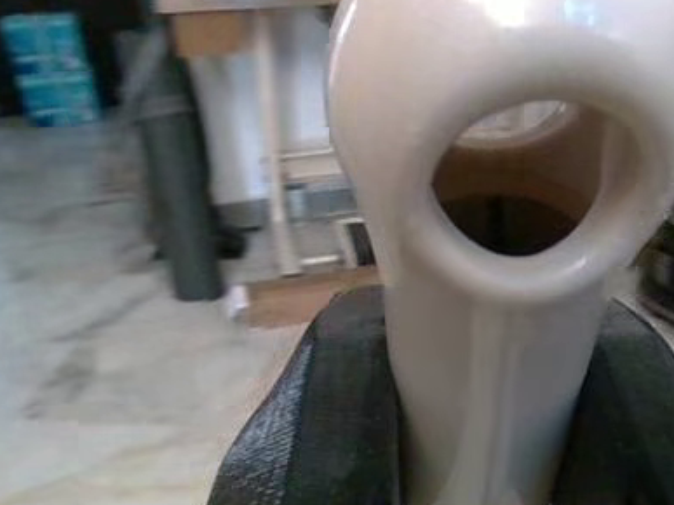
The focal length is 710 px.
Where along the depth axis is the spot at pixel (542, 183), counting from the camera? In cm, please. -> About 6.7 centimeters
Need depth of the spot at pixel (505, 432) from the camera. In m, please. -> About 0.070 meters
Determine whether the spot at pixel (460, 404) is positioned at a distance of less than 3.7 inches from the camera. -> Yes
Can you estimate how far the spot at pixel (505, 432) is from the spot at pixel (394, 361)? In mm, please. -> About 13 millimeters
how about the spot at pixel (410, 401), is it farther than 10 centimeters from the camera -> No
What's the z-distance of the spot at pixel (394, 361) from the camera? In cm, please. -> About 7.2 centimeters
